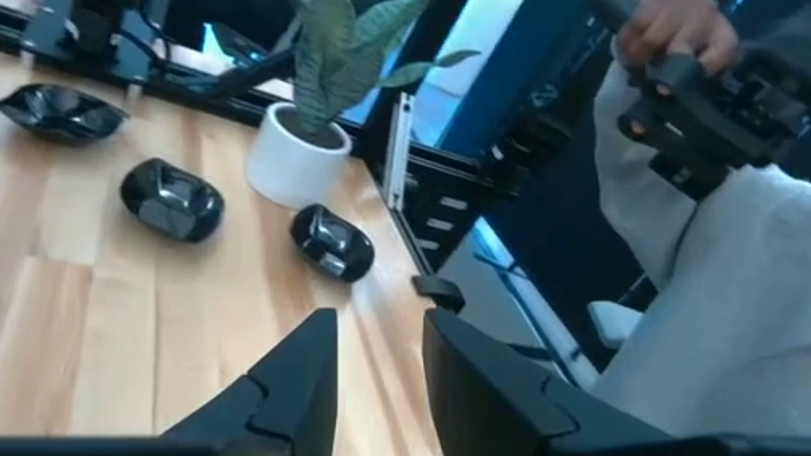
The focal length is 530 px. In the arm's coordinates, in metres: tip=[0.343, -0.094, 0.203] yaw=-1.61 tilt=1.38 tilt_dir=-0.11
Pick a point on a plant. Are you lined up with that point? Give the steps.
Plant: pixel (349, 42)
Spot straight below the gripper: below the picture
Error right in the picture ≈ 0.006 m
Error up in the picture ≈ 0.412 m
Picture right, in the arm's axes = (cos(yaw), sin(yaw)) = (cos(-1.61), sin(-1.61)) = (-0.039, -0.999)
Picture up, in the arm's axes = (-sin(yaw), cos(yaw)) = (0.999, -0.039)
Move = error right × picture right + error up × picture up = 0.006 × (-0.039, -0.999) + 0.412 × (0.999, -0.039) = (0.411, -0.022) m
Target = tip + move = (0.343, -0.094) + (0.411, -0.022) = (0.754, -0.116) m
Distance to move = √(0.411² + (-0.022)²) = 0.412 m
Lined up (within 0.02 m)? 0.412 ≥ 0.02, so no
